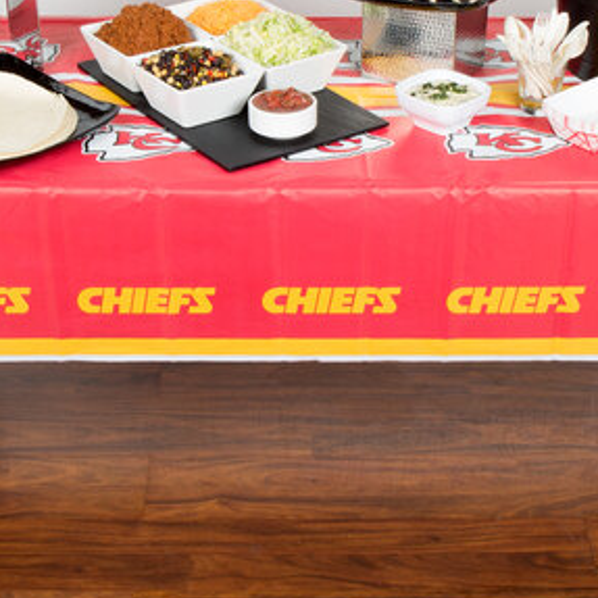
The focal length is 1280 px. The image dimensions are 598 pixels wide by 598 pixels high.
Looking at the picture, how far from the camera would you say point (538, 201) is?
204cm

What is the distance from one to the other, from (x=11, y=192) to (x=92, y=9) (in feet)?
4.52

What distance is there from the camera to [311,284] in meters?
2.13

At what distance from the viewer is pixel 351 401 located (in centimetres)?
274

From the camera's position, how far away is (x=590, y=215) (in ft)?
6.73

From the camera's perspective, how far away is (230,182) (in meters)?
2.05

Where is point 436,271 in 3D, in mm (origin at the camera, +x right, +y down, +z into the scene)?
(226, -45, 2112)

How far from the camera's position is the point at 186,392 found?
2.76 meters

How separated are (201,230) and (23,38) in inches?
25.8

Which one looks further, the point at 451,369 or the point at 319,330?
the point at 451,369

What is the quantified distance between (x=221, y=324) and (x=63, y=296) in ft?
0.88

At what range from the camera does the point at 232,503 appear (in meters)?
2.48

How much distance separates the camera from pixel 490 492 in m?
2.50

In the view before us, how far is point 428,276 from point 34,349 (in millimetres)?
684

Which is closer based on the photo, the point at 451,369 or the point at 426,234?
the point at 426,234

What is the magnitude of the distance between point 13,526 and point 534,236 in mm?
1103

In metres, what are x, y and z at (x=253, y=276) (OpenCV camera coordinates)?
(-0.08, -0.04, 2.12)

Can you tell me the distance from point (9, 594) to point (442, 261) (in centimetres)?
95

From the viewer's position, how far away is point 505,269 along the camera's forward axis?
211 centimetres

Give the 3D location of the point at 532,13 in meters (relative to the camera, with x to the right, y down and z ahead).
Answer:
(0.60, -0.74, 3.27)

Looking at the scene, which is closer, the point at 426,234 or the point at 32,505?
the point at 426,234
